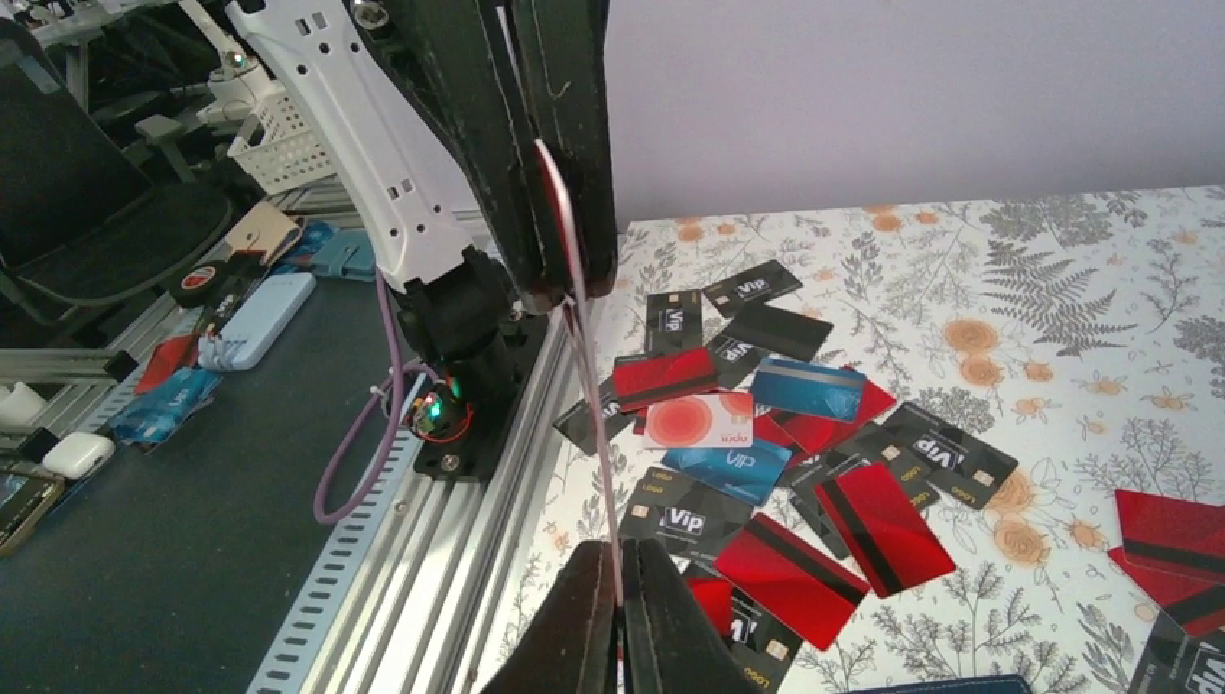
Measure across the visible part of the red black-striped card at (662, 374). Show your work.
Real size: about 8.9 cm
Opposite edges: (614, 387), (712, 362)
Size in pixels = sqrt((712 - 614)^2 + (387 - 362)^2) = 101 px
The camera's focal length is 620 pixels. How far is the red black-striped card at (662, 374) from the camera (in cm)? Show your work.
Depth = focal length * real size / size in pixels = 620 * 8.9 / 101 = 54.6 cm
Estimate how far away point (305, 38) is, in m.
0.357
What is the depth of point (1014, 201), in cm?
62.1
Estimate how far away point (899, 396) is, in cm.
48.1
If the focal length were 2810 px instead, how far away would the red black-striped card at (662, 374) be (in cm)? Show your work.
Depth = focal length * real size / size in pixels = 2810 * 8.9 / 101 = 247.6 cm
